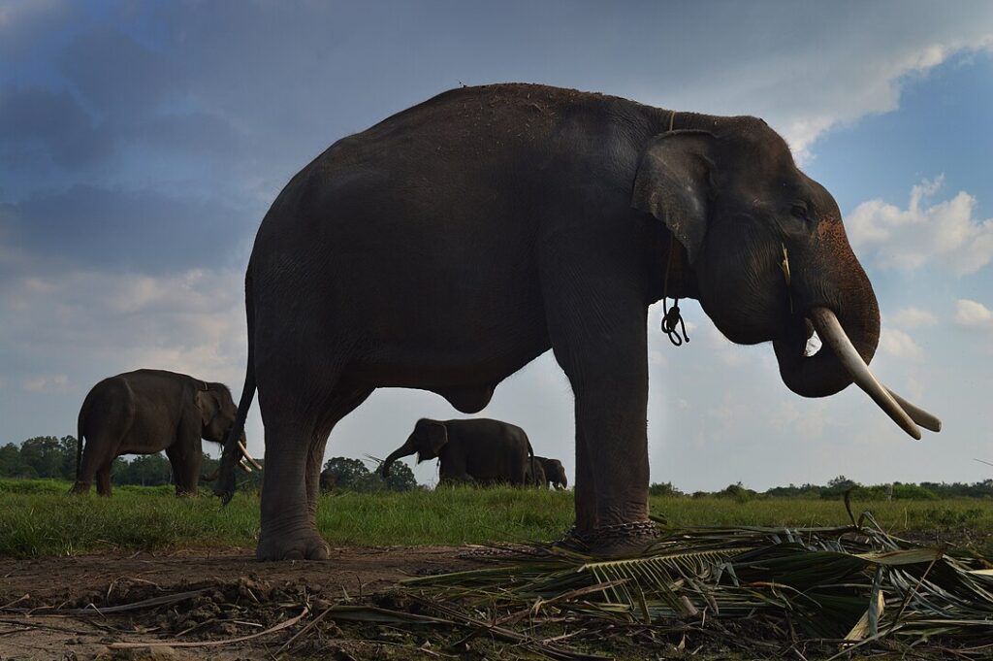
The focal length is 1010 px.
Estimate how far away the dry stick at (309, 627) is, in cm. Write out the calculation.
Endpoints: (275, 655), (336, 604)
Real span ≈ 27.4 cm
Span in pixels = sqrt((336 - 275)^2 + (655 - 604)^2) = 80 px
Depth = focal length * real span / span in pixels = 1010 * 27.4 / 80 = 345.9 cm
